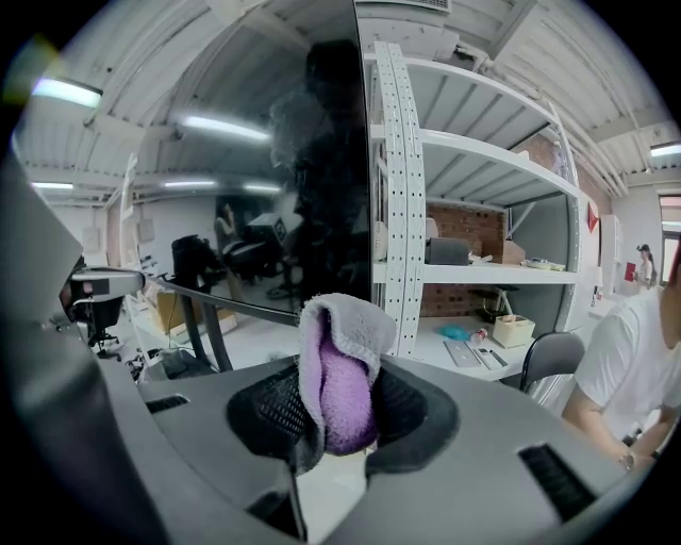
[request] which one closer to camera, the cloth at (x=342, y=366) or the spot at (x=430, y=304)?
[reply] cloth at (x=342, y=366)
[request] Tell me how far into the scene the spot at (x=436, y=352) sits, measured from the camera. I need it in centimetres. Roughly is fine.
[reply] 62
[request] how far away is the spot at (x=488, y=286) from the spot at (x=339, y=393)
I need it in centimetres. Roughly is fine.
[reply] 140
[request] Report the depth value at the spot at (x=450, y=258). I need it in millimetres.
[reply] 426
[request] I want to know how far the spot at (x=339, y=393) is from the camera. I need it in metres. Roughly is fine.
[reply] 0.07
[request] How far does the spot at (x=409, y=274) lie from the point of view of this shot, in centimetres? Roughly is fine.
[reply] 42
